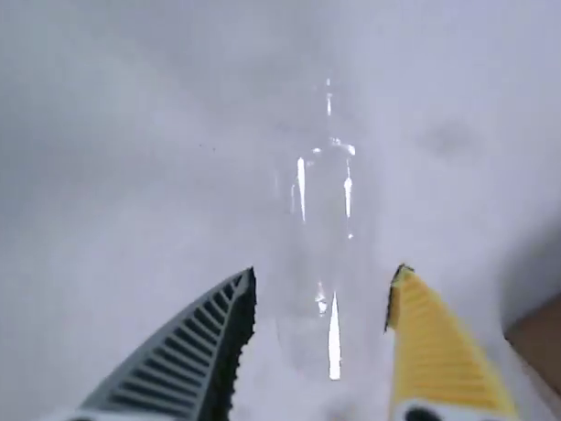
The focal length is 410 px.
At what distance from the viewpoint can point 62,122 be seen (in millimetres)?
159

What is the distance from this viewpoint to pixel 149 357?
88mm

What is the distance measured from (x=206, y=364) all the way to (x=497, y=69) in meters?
0.155

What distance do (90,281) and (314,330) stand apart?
102mm

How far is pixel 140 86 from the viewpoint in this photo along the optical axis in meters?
0.157

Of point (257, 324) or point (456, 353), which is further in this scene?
point (257, 324)

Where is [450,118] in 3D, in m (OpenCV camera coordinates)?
(0.069, -0.037, 0.169)

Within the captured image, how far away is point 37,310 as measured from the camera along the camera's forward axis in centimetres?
18.1

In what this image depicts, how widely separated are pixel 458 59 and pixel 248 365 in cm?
16.1

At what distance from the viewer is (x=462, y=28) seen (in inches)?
6.26

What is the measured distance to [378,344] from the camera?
0.198 meters

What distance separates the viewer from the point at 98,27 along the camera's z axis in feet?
0.494

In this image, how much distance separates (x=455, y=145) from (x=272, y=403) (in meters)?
0.148

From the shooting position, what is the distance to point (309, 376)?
20.1cm

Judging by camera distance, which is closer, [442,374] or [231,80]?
[442,374]

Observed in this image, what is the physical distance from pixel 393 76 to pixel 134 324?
153 millimetres

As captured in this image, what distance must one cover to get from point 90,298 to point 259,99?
113 mm

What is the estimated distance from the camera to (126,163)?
16.5cm

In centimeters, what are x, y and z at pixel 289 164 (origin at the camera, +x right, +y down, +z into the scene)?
(0.4, -1.9, 16.9)

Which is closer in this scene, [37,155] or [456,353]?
[456,353]

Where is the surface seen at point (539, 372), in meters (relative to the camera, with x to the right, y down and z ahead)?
(0.114, 0.071, 0.181)
